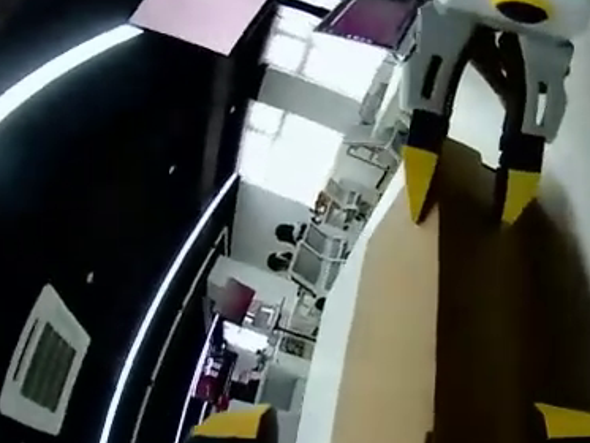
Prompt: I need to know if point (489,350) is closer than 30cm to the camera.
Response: Yes

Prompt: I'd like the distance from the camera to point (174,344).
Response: Roughly 523.9cm

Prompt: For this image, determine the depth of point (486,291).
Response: Roughly 15.2cm

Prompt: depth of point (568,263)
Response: Roughly 15.5cm

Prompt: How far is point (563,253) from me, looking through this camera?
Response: Roughly 16.3cm

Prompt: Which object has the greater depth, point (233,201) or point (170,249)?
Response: Point (233,201)

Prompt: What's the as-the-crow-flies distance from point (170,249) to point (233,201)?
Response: Roughly 175.3cm

